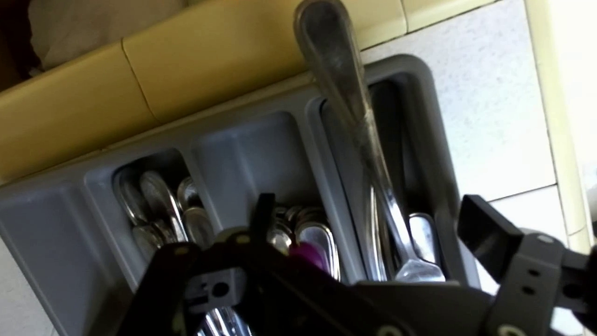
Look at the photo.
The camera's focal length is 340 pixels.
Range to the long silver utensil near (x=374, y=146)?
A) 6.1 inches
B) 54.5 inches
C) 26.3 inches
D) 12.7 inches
A
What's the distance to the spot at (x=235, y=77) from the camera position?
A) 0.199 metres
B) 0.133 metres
A
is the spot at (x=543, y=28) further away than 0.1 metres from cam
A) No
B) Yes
B
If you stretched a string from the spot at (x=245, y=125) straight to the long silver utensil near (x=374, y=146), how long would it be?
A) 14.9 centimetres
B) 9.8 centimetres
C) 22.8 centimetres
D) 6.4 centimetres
D
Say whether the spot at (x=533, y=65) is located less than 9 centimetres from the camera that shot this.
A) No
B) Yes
A
